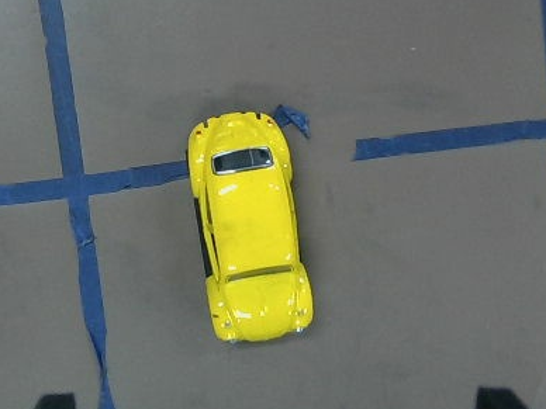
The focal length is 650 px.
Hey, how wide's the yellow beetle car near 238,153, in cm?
4.3 cm

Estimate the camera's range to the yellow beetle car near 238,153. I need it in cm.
28.5 cm

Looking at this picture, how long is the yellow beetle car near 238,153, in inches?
4.1 in

